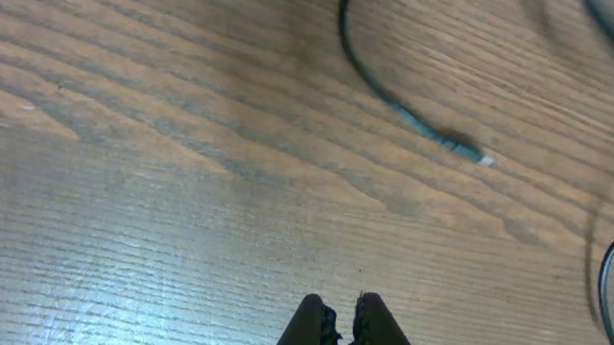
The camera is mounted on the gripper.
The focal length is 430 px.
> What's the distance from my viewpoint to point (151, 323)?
21.6cm
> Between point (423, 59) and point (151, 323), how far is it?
20.3cm
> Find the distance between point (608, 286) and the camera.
27.3cm
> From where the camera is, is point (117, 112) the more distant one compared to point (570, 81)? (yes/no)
no
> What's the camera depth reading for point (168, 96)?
21.7cm
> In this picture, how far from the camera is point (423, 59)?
24.4cm
